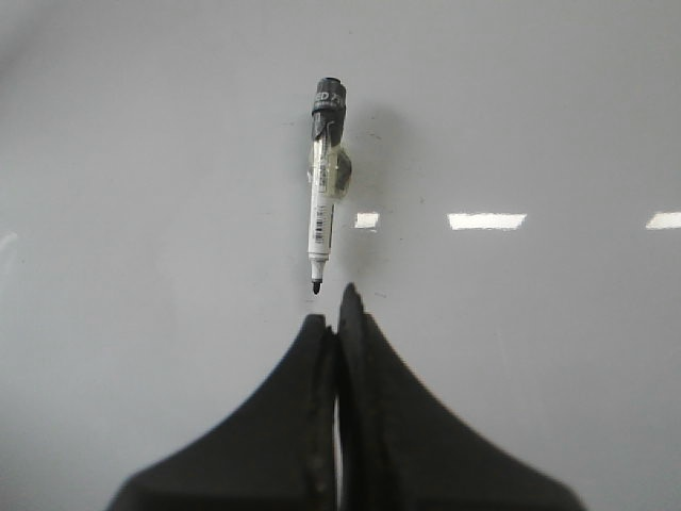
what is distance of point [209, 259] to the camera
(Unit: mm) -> Approx. 347 mm.
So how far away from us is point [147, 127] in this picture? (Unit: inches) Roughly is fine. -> Approx. 14 in.
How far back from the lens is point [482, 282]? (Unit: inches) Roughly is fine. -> Approx. 14 in.
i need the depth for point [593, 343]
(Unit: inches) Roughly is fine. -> Approx. 14 in.
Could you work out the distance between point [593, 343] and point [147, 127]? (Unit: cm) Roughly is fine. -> Approx. 33 cm.
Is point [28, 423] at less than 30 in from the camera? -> Yes.
